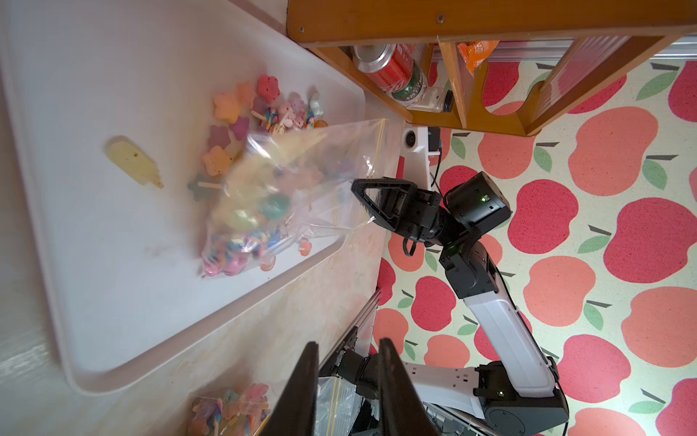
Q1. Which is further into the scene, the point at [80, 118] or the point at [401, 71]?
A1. The point at [401, 71].

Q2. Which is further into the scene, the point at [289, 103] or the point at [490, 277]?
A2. The point at [490, 277].

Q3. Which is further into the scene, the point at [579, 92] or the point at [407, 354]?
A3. The point at [407, 354].

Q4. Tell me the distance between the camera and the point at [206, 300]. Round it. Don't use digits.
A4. Twenty-four centimetres.

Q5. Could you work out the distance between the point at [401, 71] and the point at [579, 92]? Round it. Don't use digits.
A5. Twenty-one centimetres.

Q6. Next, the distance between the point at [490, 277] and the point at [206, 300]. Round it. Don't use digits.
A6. Thirty-five centimetres.

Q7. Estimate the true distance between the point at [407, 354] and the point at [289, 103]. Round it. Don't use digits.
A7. Ninety-two centimetres.

